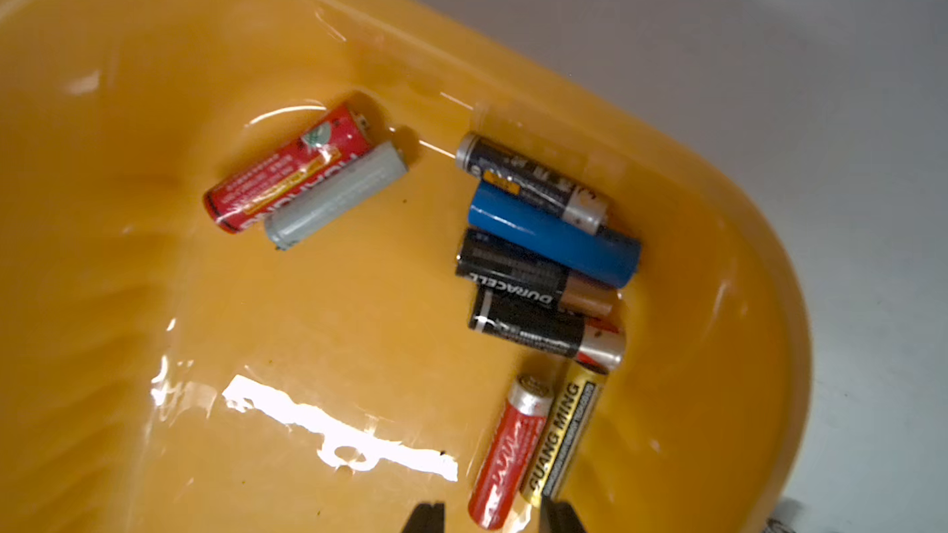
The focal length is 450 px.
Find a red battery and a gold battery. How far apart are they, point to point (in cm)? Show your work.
Red battery: at (320, 152), depth ≈ 12.1 cm
Gold battery: at (582, 383), depth ≈ 14.2 cm
Difference across the image ≈ 9.8 cm
Depth difference = 14.2 - 12.1 = 2.1 cm
Straight-line distance = sqrt(difference across the image^2 + depth difference^2) = sqrt(9.8^2 + 2.1^2) = 10.0 cm
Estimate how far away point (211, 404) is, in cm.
14.3
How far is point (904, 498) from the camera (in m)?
0.170
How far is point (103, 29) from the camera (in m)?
0.081
